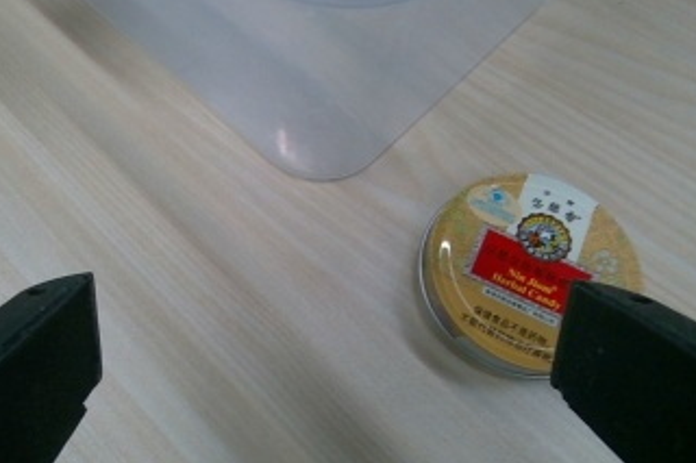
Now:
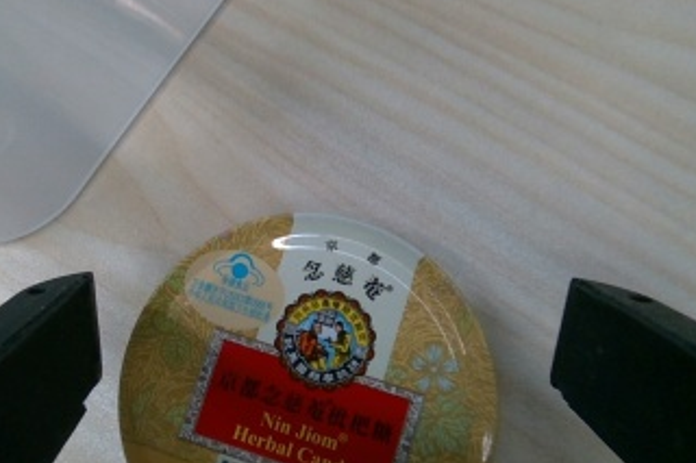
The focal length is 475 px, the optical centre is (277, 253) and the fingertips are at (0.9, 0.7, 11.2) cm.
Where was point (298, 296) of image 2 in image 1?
[529, 214]
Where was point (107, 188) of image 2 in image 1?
[388, 162]
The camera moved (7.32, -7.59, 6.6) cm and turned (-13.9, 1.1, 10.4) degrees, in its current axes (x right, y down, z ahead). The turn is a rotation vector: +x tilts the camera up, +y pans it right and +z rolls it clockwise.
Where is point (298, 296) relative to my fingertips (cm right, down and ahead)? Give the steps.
Same point in image 1: (529, 214)
Lens distortion: small
Corrected for the turn = (529, 214) rotated by (13.9, -1.1, -10.4) degrees = (510, 47)
Disparity in y = 47 - 296 = -249 px
Pixels from centre = 47 - 253 = -206 px
Depth = (focal length × move down - pixels from centre × move ahead) / disparity = (475 × (-7.59) - (-206) × 6.6) / (-249) = (-3605.25 - (-1359.6)) / (-249) = -2245.65 / (-249) = 9.0 cm
Right of the camera = (x - centre x) × depth / focal length = (298 - 277) × 9.0 / 475 = 0.4 cm
Down from the camera = (y - centre y) × depth / focal length = (296 - 253) × 9.0 / 475 = 0.8 cm
From the fingertips = (right, down, depth) - fingertips = (0.4, 0.8, 9.0) - (0.9, 0.7, 11.2) = (-0.5, 0.1, -2.2) cm
Between the fingers? yes
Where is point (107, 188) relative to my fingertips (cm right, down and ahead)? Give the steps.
Same point in image 1: (388, 162)
Lens distortion: small
Corrected for the turn = (388, 162) rotated by (13.9, -1.1, -10.4) degrees = (357, 15)
Disparity in x = 357 - 107 = 250 px
Pixels from centre = 357 - 277 = 80 px
Depth = (focal length × move right - pixels from centre × move ahead) / disparity = (475 × 7.32 - 80 × 6.6) / 250 = (3477 - 528) / 250 = 2949 / 250 = 11.8 cm
Right of the camera = (x - centre x) × depth / focal length = (107 - 277) × 11.8 / 475 = -4.2 cm
Down from the camera = (y - centre y) × depth / focal length = (188 - 253) × 11.8 / 475 = -1.6 cm
From the fingertips = (right, down, depth) - fingertips = (-4.2, -1.6, 11.8) - (0.9, 0.7, 11.2) = (-5.1, -2.3, 0.6) cm
Between the fingers? no
